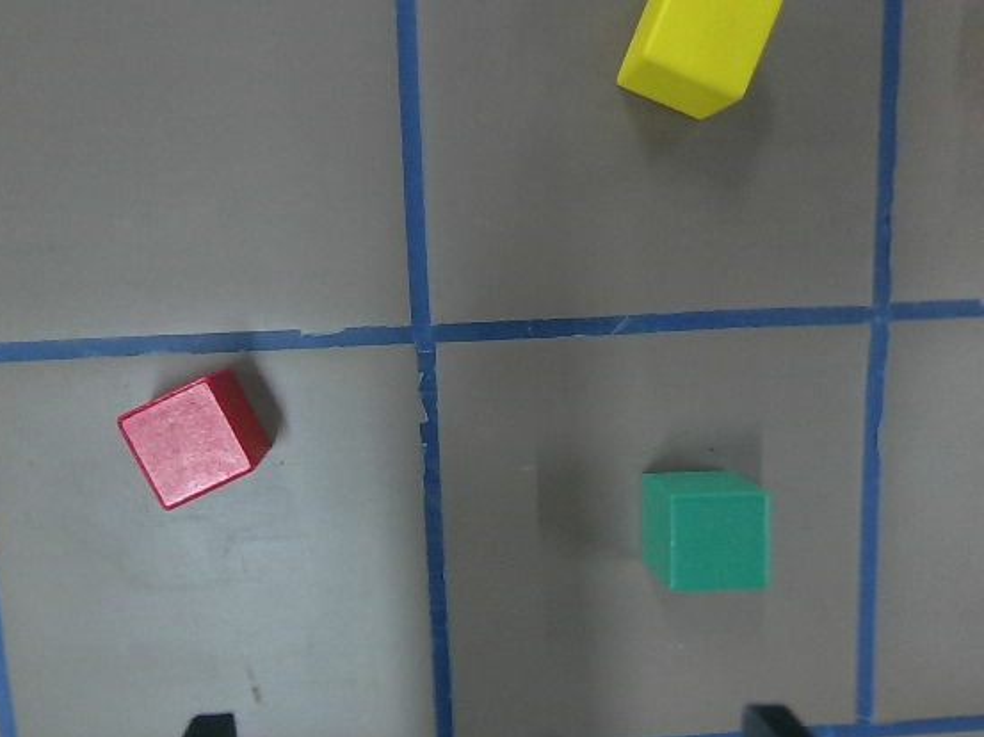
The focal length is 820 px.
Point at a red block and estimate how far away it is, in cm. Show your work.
Location: (198, 437)
Edges: (140, 465), (252, 411)
Span in pixels = √((252 − 140)² + (465 − 411)²) = 124 px
True span ≈ 5.9 cm
Depth = focal length × true span ÷ span in pixels = 820 × 5.9 ÷ 124 = 39.0 cm
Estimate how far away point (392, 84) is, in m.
0.389
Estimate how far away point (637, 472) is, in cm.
43.0
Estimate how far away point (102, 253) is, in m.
0.397
